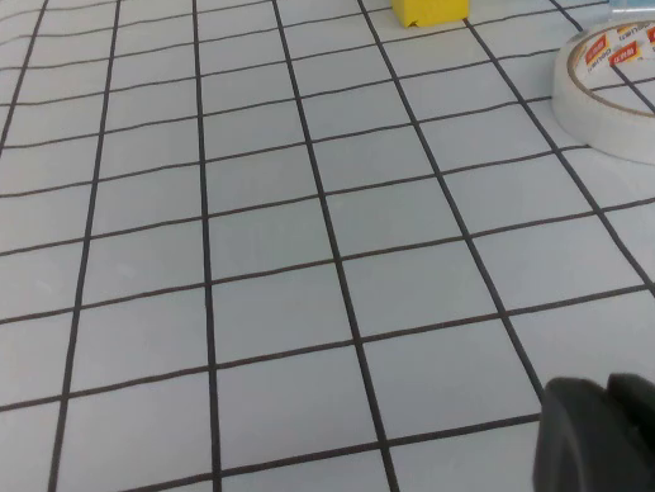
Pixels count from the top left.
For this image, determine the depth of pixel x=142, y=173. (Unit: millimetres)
370 millimetres
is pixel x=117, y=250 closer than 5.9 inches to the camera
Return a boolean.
False
